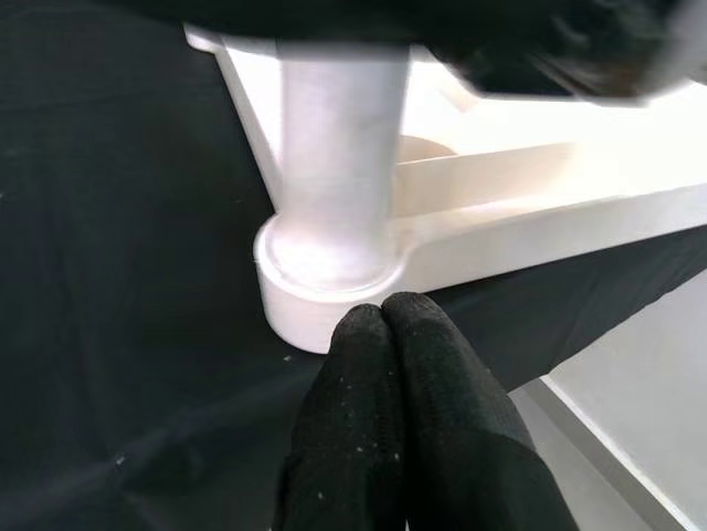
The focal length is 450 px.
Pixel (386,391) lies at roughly 6.5 cm from the camera.
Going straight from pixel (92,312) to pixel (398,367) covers 18.5 cm.
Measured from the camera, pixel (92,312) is 20.5 cm away.
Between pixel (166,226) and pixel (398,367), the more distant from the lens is pixel (166,226).
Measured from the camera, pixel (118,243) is 23.4 cm away.
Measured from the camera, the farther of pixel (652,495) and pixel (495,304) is pixel (652,495).
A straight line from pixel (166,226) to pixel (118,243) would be 2.6 cm long.
